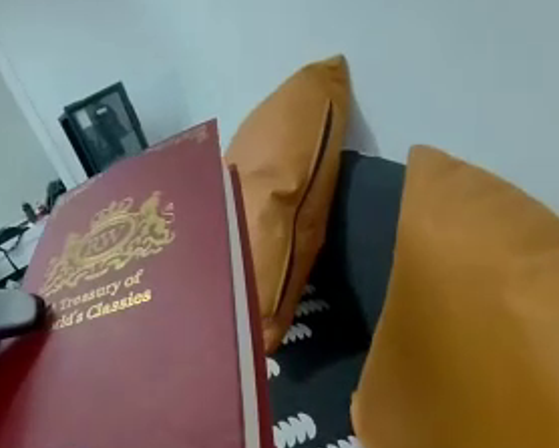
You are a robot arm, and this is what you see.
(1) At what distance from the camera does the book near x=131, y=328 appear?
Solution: 10cm
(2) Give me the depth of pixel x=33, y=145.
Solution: 201cm
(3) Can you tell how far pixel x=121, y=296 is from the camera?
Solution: 11cm
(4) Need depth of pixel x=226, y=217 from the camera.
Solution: 13cm
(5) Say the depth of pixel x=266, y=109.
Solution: 62cm
